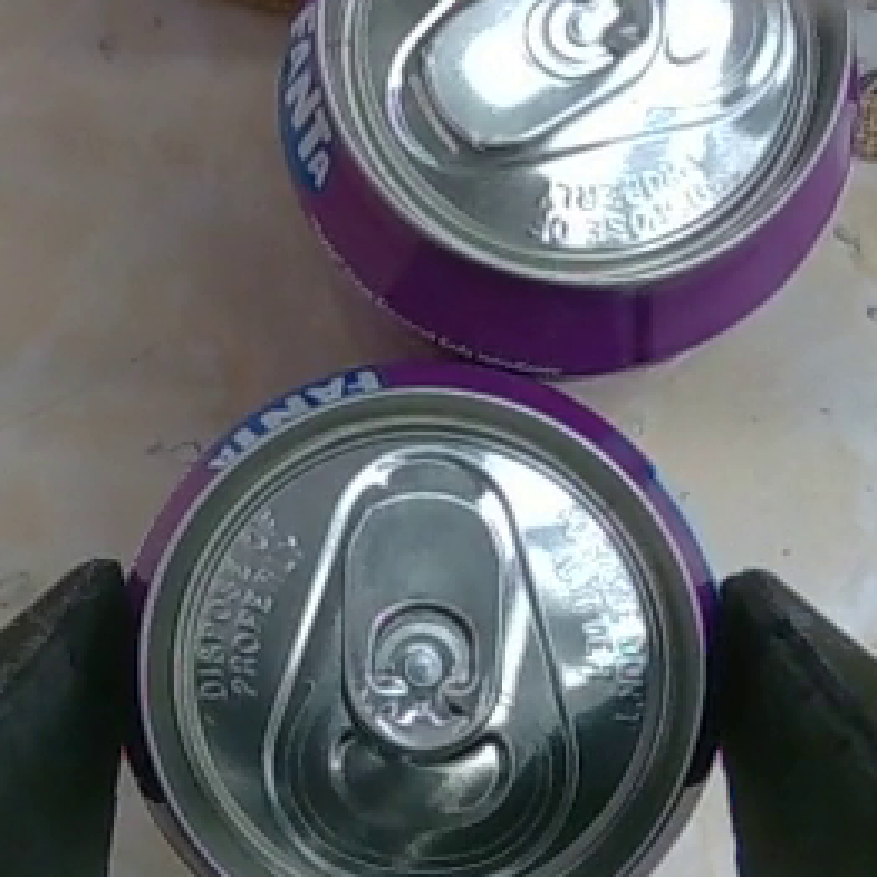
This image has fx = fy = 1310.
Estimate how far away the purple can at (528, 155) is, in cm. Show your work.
Real size ≈ 6.0 cm
Edges: (279, 101), (828, 221)
Size in the image = √((828 - 279)² + (221 - 101)²) = 562 px
Depth = focal length · real size / size in the image = 1310 · 6.0 / 562 = 14.0 cm
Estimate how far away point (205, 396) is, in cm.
24.2
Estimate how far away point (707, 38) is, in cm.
13.0
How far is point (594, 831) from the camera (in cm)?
12.8
